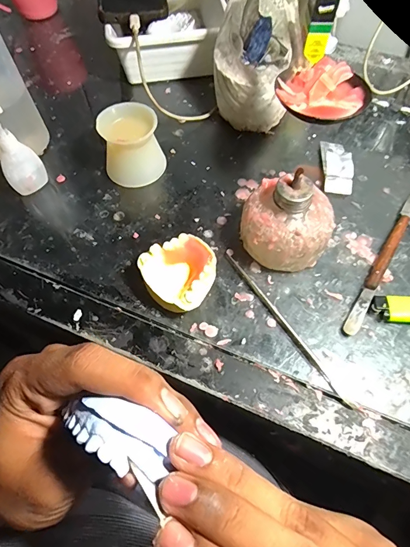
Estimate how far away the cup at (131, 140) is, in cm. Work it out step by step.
Edges: (122, 102), (140, 187)
Actual size parallel to the image plane ≈ 8.6 cm
Apparent size = √((140 - 122)² + (187 - 102)²) = 87 px
Focal length ≈ 360 px
Distance = focal length × actual size / apparent size = 360 × 8.6 / 87 = 35.6 cm
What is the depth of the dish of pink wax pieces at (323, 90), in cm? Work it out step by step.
Edges: (274, 90), (370, 90)
Actual size parallel to the image plane ≈ 7.3 cm
Apparent size = 370 - 274 = 96 px
Distance = focal length × actual size / apparent size = 360 × 7.3 / 96 = 27.4 cm
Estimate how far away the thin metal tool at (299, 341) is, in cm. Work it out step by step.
Edges: (226, 256), (354, 409)
Actual size parallel to the image plane ≈ 16.3 cm
Apparent size = √((354 - 226)² + (409 - 256)²) = 199 px
Distance = focal length × actual size / apparent size = 360 × 16.3 / 199 = 29.5 cm
